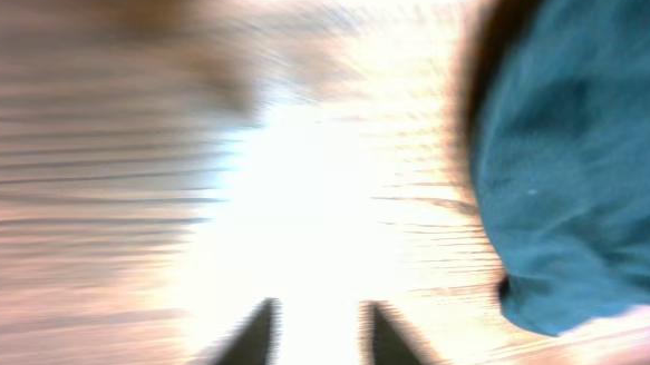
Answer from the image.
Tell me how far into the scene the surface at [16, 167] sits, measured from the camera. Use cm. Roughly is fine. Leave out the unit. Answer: 10
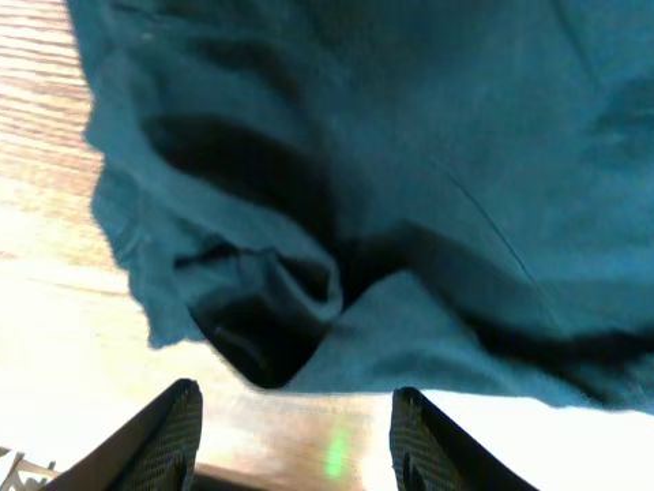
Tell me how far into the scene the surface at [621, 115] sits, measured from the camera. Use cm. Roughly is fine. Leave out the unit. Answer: 12
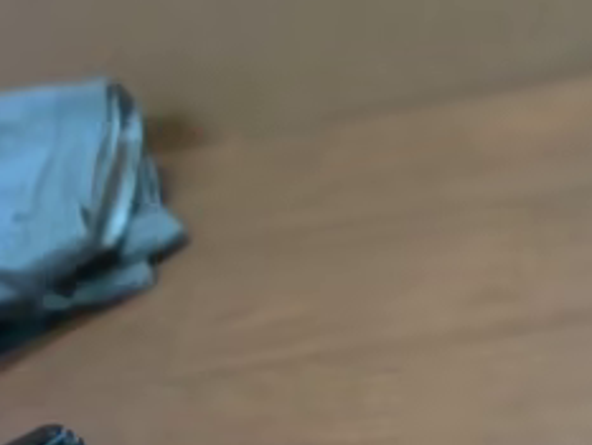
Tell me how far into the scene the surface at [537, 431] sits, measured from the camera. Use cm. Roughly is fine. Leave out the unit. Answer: 36
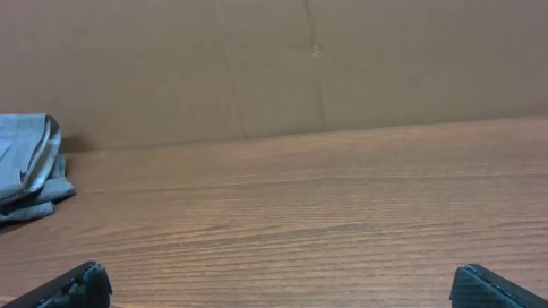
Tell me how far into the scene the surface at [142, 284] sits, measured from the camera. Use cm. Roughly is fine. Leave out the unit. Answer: 38
